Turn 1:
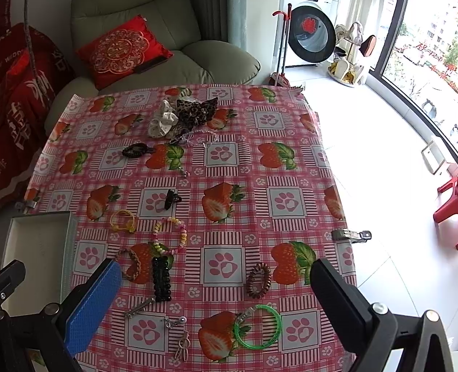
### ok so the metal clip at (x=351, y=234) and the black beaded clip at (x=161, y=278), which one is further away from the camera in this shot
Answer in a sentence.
Measured from the camera, the farther of the metal clip at (x=351, y=234) and the black beaded clip at (x=161, y=278) is the metal clip.

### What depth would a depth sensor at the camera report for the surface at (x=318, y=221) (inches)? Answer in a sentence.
The distance between the lens and the surface at (x=318, y=221) is 16.3 in.

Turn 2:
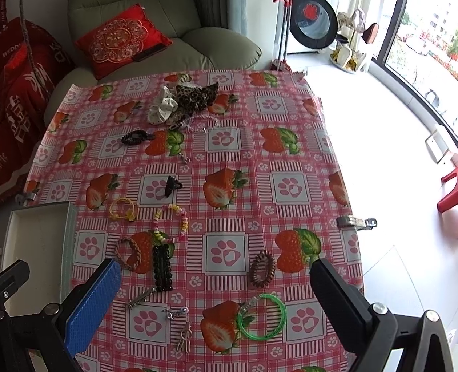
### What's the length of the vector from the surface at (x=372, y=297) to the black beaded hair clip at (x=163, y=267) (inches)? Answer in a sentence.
Taking depth into account, the surface at (x=372, y=297) and the black beaded hair clip at (x=163, y=267) are 40.5 in apart.

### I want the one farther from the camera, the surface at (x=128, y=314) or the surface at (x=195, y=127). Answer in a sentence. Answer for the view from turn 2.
Between the surface at (x=128, y=314) and the surface at (x=195, y=127), the one lying at greater depth is the surface at (x=195, y=127).

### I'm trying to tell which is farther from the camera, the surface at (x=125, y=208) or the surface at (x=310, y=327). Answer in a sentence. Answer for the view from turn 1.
Comparing the surface at (x=310, y=327) and the surface at (x=125, y=208), the more distant object is the surface at (x=125, y=208).

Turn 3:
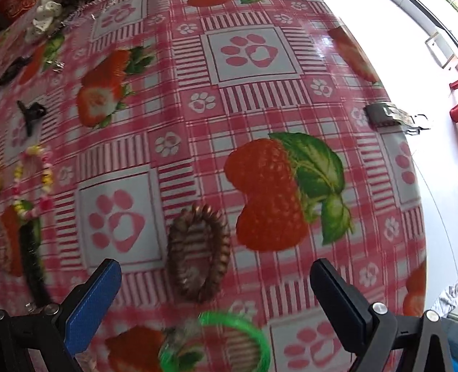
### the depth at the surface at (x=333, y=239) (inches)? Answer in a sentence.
The z-distance from the camera to the surface at (x=333, y=239) is 5.5 in.

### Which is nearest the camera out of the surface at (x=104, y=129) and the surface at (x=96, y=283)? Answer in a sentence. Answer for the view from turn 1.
When the surface at (x=104, y=129) and the surface at (x=96, y=283) are compared by distance to the camera, the closer is the surface at (x=96, y=283).

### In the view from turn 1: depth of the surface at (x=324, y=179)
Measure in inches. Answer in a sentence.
Measured from the camera, the surface at (x=324, y=179) is 18.5 in away.

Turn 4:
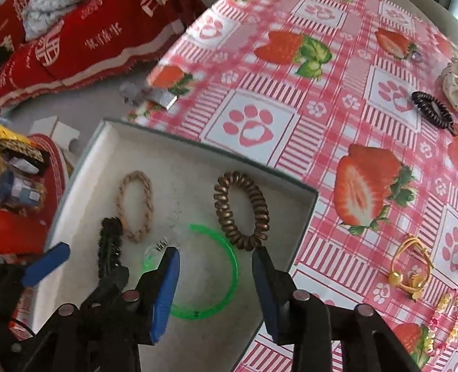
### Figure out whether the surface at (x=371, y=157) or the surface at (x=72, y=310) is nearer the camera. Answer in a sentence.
Between the surface at (x=72, y=310) and the surface at (x=371, y=157), the one that comes first in depth is the surface at (x=72, y=310).

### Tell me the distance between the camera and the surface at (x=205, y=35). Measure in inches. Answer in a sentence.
The z-distance from the camera to the surface at (x=205, y=35) is 9.8 in.

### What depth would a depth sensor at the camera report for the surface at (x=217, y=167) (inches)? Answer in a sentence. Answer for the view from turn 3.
From the lens, the surface at (x=217, y=167) is about 5.9 in away.

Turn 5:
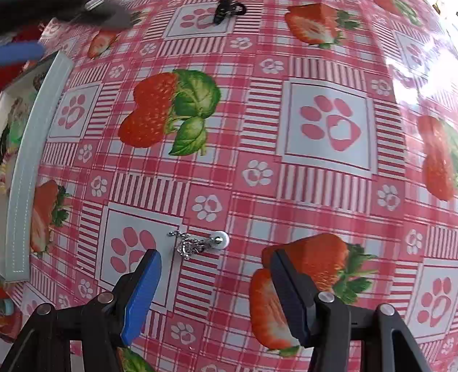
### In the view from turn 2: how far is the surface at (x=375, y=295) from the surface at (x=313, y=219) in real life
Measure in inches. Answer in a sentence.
In the real scene, the surface at (x=313, y=219) and the surface at (x=375, y=295) are separated by 33.7 in, point to point.

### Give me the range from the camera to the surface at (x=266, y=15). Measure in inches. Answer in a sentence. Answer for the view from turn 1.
The depth of the surface at (x=266, y=15) is 41.7 in.

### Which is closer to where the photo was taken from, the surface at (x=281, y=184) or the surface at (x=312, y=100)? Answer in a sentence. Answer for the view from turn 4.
Between the surface at (x=281, y=184) and the surface at (x=312, y=100), the lens is nearest to the surface at (x=281, y=184).

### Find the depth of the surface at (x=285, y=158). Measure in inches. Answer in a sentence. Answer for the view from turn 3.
In camera coordinates, the surface at (x=285, y=158) has a depth of 5.9 in.

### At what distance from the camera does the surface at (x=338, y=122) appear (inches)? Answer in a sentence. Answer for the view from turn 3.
Relative to the camera, the surface at (x=338, y=122) sits at a depth of 6.1 in.

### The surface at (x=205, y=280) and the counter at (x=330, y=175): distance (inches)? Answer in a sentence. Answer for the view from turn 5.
As the crow flies, the surface at (x=205, y=280) to the counter at (x=330, y=175) is 4.3 in.

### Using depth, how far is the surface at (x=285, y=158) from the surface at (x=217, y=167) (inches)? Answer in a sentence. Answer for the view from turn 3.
In the real scene, the surface at (x=285, y=158) and the surface at (x=217, y=167) are separated by 1.9 in, point to point.

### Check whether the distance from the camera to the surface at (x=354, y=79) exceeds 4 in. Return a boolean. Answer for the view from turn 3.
true

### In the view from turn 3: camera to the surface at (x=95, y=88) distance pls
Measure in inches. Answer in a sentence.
The surface at (x=95, y=88) appears at a camera distance of 6.5 in.

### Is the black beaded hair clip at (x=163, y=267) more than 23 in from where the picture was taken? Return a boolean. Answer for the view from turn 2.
false

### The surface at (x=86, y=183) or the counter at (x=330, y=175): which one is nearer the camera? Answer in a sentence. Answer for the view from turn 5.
Comparing the surface at (x=86, y=183) and the counter at (x=330, y=175), the smaller distance from the camera belongs to the counter at (x=330, y=175).

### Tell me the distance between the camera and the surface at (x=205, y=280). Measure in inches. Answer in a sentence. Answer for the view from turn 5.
From the look of it, the surface at (x=205, y=280) is 5.5 in from the camera.

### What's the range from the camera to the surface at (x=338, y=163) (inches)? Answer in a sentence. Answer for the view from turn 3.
The camera is separated from the surface at (x=338, y=163) by 5.9 in.

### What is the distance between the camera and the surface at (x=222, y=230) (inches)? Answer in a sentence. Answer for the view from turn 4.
The depth at the surface at (x=222, y=230) is 6.5 in.

